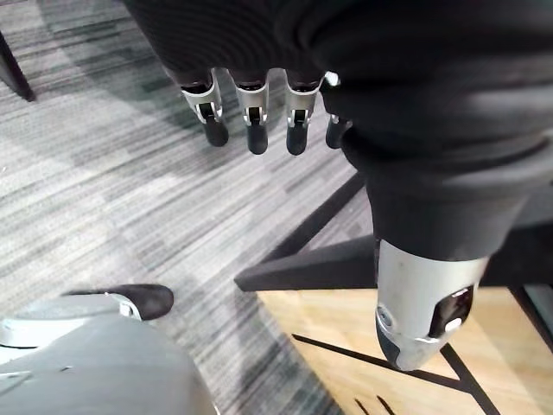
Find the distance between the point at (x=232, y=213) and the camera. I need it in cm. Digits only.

63.3

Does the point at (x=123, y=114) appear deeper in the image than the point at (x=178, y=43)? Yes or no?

yes

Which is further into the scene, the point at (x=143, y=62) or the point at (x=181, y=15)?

point at (x=143, y=62)

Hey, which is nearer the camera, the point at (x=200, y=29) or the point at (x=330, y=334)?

point at (x=200, y=29)

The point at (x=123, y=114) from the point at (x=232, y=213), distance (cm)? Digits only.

32.5

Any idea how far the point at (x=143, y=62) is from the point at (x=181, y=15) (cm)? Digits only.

72.9

